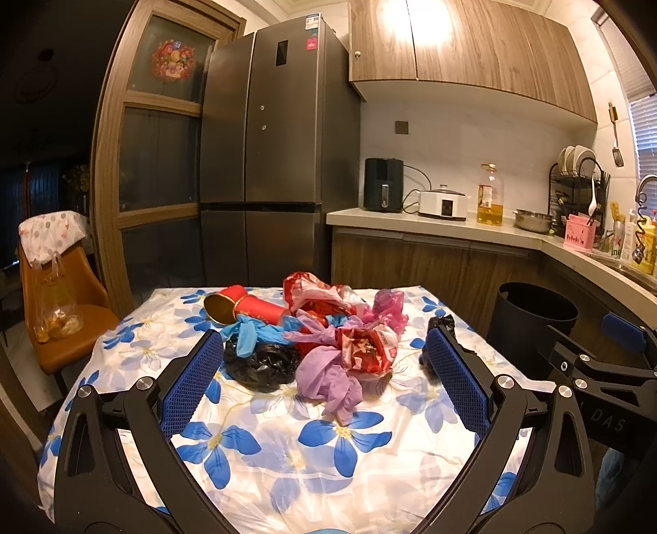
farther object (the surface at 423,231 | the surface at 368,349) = the surface at 423,231
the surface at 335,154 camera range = 111.3 centimeters
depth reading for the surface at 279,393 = 29.0 centimeters
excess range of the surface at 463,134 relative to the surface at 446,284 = 24.1 centimeters
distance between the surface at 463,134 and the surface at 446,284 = 97.6 centimeters
